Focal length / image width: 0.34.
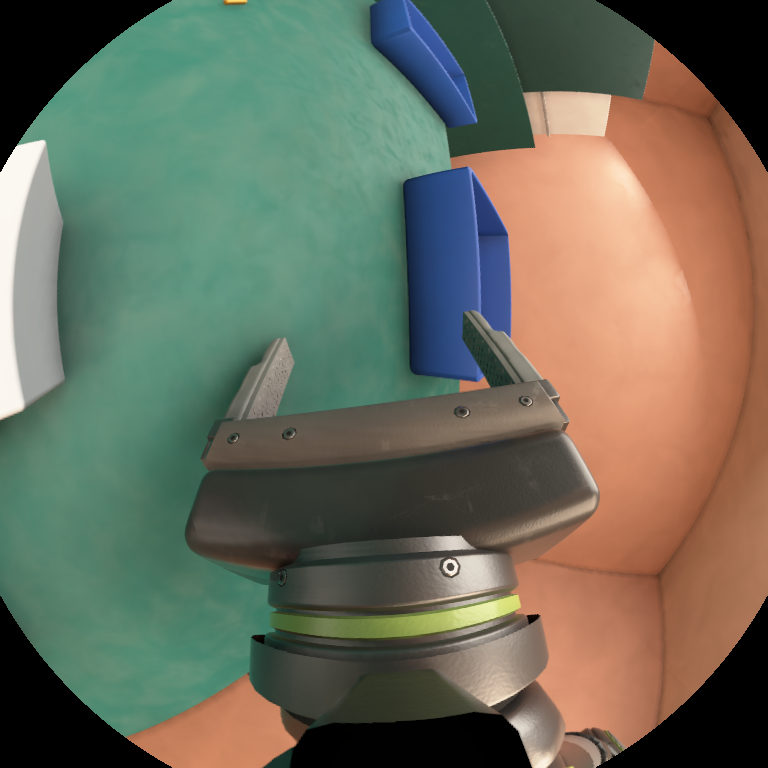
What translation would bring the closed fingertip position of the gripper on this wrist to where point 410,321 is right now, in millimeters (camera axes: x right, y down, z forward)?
(38, -46, 150)

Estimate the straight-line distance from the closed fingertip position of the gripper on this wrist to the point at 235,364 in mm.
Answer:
89

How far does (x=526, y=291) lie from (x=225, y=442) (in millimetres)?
1637

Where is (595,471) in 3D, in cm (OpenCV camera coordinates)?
(138.8, 57.4, 127.6)

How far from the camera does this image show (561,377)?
1326mm

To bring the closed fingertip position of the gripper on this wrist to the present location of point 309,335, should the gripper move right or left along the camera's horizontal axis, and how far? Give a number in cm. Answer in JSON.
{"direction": "left", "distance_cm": 5.1}

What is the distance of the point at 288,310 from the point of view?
17.4cm

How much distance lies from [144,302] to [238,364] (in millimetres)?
71

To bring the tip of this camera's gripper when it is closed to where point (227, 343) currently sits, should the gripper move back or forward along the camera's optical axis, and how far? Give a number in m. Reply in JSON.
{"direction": "back", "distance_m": 0.022}

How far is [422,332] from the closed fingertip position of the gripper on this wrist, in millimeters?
156

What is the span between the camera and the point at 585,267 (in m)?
1.08

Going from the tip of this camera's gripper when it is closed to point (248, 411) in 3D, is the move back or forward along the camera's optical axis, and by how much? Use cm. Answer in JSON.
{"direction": "back", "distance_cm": 5.7}

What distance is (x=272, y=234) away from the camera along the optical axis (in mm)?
150

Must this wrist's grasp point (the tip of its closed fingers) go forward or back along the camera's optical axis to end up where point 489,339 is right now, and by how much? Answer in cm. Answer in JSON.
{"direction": "back", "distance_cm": 3.7}

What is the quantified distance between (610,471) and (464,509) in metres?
1.95

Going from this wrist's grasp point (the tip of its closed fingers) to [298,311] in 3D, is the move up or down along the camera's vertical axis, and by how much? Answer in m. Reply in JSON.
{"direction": "up", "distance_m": 0.024}

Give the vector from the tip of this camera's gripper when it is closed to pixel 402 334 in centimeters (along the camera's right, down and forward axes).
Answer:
(2.8, -2.9, 14.7)

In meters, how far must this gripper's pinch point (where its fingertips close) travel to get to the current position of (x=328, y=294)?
0.07

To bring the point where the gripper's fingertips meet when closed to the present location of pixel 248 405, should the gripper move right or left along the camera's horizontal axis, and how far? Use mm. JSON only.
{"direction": "left", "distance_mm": 55}

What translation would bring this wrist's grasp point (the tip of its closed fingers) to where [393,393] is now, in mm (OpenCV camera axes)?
(17, 41, 146)
